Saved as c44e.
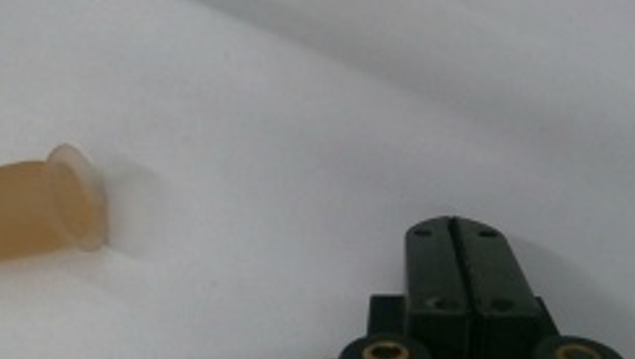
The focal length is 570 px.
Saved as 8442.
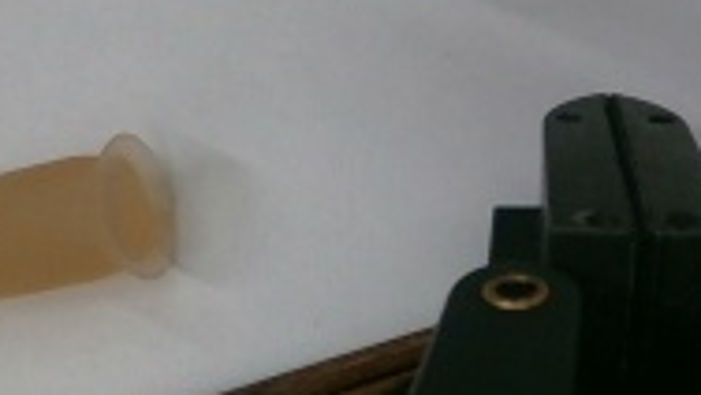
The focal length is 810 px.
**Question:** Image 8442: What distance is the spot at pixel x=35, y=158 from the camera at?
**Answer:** Approximately 0.143 metres.

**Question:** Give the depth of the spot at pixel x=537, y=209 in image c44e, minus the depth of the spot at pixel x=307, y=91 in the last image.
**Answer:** -0.020 metres.

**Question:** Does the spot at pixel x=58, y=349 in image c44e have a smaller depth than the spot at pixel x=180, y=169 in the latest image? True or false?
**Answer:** True.

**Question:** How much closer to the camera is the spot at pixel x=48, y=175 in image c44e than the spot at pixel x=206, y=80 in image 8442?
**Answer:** 0.029 metres.

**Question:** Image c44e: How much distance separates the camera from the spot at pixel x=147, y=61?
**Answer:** Approximately 0.140 metres.

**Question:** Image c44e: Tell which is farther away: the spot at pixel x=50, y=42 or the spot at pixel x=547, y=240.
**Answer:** The spot at pixel x=50, y=42.

